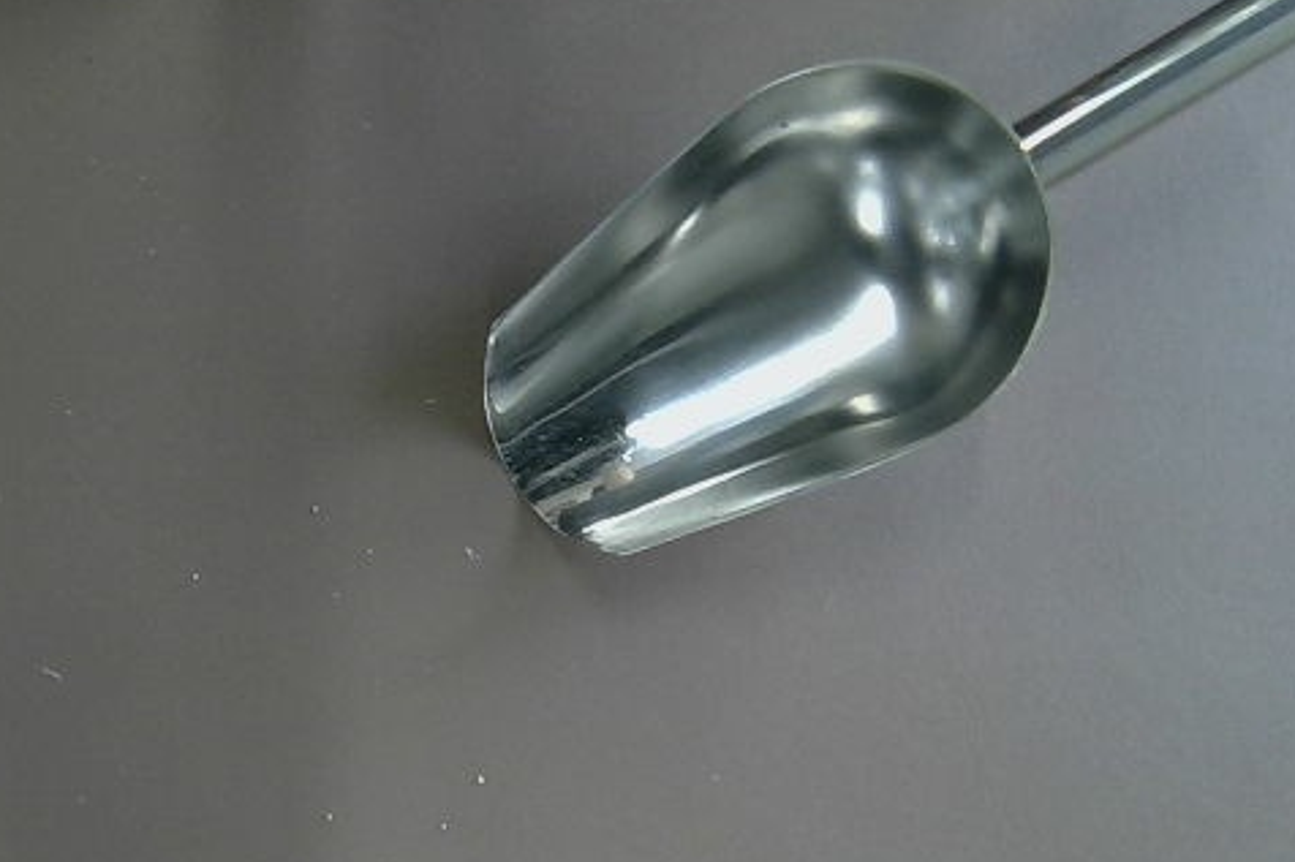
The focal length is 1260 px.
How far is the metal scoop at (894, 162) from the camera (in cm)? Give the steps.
True size ≈ 8.4 cm
Edges: (815, 69), (1035, 327)
Apparent size = sqrt((1035 - 815)^2 + (327 - 69)^2) = 339 px
Depth = focal length * true size / apparent size = 1260 * 8.4 / 339 = 31.2 cm
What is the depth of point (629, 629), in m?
0.35
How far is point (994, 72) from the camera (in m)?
0.35
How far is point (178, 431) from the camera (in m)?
0.34
